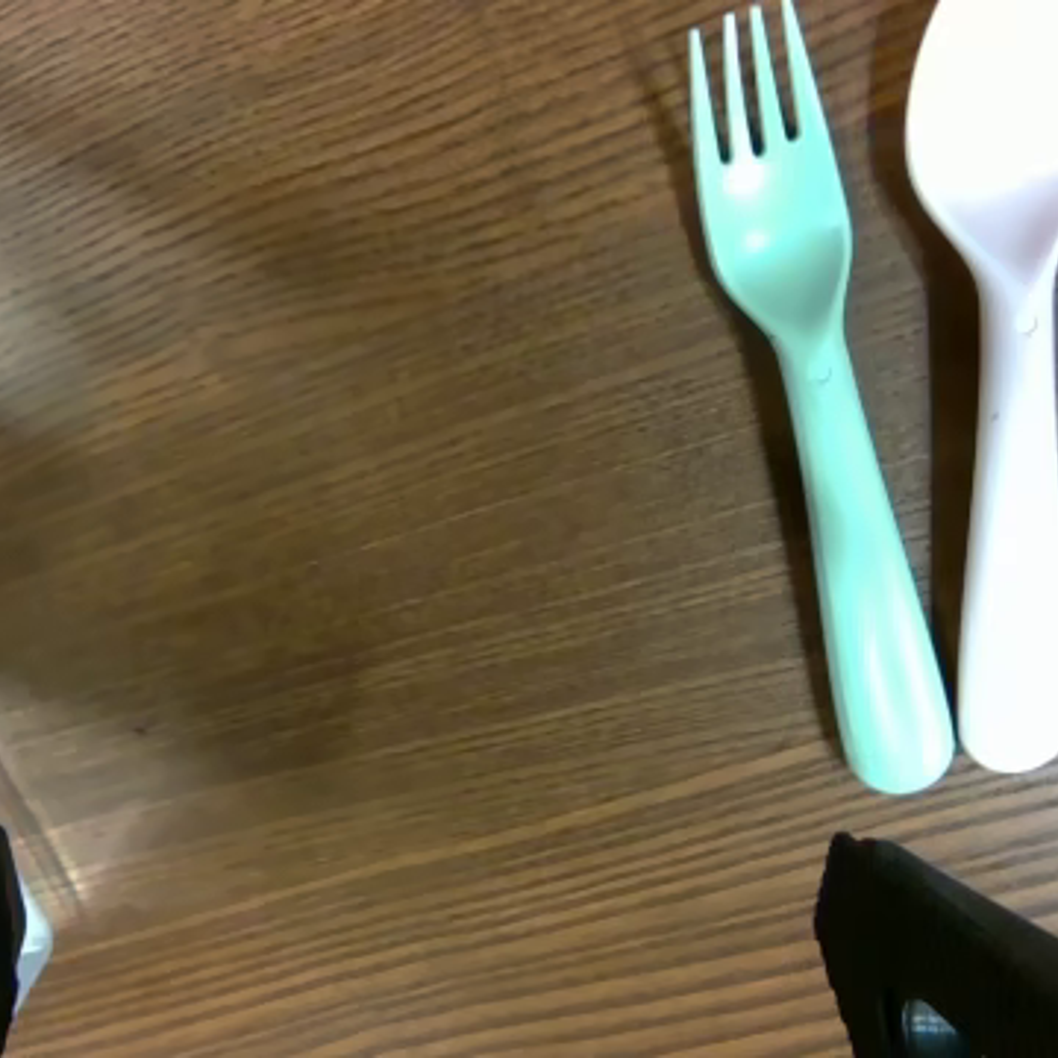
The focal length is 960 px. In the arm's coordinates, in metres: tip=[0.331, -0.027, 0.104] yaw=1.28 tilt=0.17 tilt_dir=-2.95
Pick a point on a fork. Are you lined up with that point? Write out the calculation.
Fork: pixel (777, 218)
Going straight down, the gripper lands at: (489, 541)
Gap right in the image ≈ 0.052 m
Gap up in the image ≈ 0.066 m
Image right, in the arm's axes = (cos(yaw), sin(yaw)) = (cos(1.28), sin(1.28)) = (0.287, 0.958)
Image up, in the arm's axes = (-sin(yaw), cos(yaw)) = (-0.958, 0.287)
Move = gap right * image right + gap up * image up = 0.052 * (0.287, 0.958) + 0.066 * (-0.958, 0.287) = (-0.048, 0.069) m
Goal = tip + move = (0.331, -0.027) + (-0.048, 0.069) = (0.283, 0.042) m
Length of the move = sqrt((-0.048)^2 + 0.069^2) = 0.084 m
Lined up (within 0.02 m)? 0.084 >= 0.02, so no
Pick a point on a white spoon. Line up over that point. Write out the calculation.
White spoon: pixel (1012, 89)
Going straight down, the gripper lands at: (489, 541)
Gap right in the image ≈ 0.089 m
Gap up in the image ≈ 0.087 m
Image right, in the arm's axes = (cos(yaw), sin(yaw)) = (cos(1.28), sin(1.28)) = (0.287, 0.958)
Image up, in the arm's axes = (-sin(yaw), cos(yaw)) = (-0.958, 0.287)
Move = gap right * image right + gap up * image up = 0.089 * (0.287, 0.958) + 0.087 * (-0.958, 0.287) = (-0.058, 0.110) m
Goal = tip + move = (0.331, -0.027) + (-0.058, 0.110) = (0.273, 0.083) m
Length of the move = sqrt((-0.058)^2 + 0.110^2) = 0.124 m
Lined up before moving (within 0.02 m)? 0.124 >= 0.02, so no
